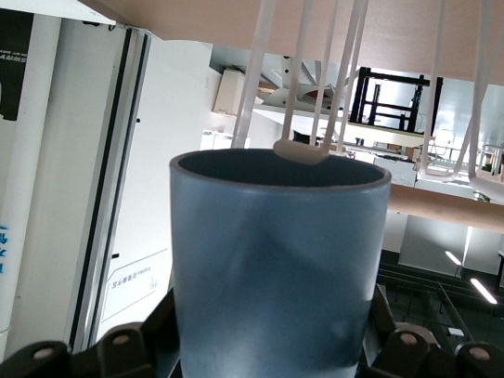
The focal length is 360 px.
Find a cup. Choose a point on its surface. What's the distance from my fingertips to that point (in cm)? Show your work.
Where the fingertips would meet: at (277, 295), depth ~ 16.4 cm
Cup: at (277, 236), depth ~ 9.7 cm
Ahead = object depth - fingertip depth = 9.7 - 16.4 = -6.7 cm
Right of the fingertips ~ 0.4 cm
Down from the fingertips ~ -4.1 cm
Total distance = sqrt(ahead**2 + right**2 + down**2) = sqrt((-6.7)**2 + 0.4**2 + (-4.1)**2) = 7.9 cm
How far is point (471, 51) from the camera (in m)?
0.416
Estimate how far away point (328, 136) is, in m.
0.159
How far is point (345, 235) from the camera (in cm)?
10.1
